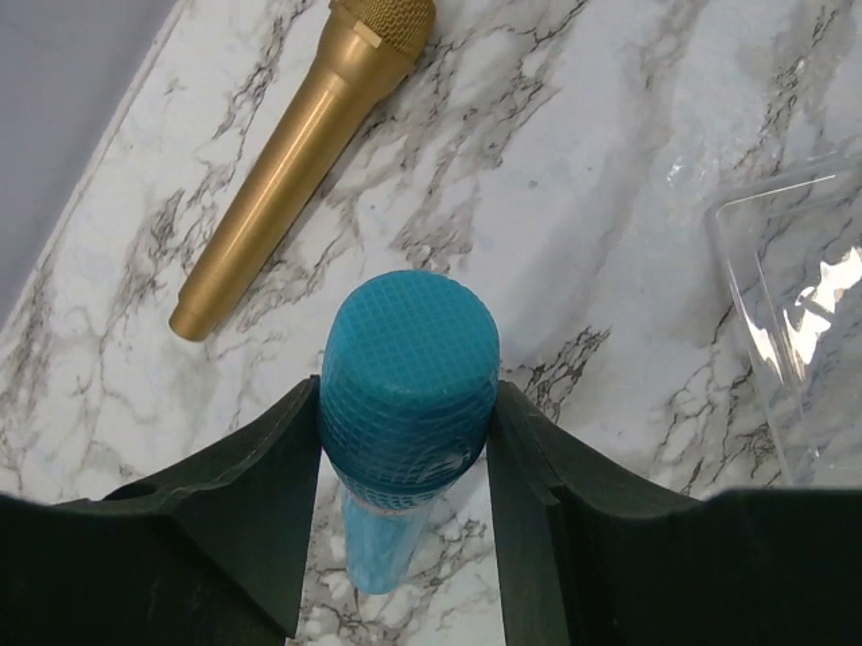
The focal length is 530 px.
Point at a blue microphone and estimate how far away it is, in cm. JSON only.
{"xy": [411, 360], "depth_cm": 11.0}
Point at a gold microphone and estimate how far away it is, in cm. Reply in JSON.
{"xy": [372, 39], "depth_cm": 24.2}
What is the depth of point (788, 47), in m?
0.22
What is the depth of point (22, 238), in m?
0.38
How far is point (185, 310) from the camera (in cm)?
31.1
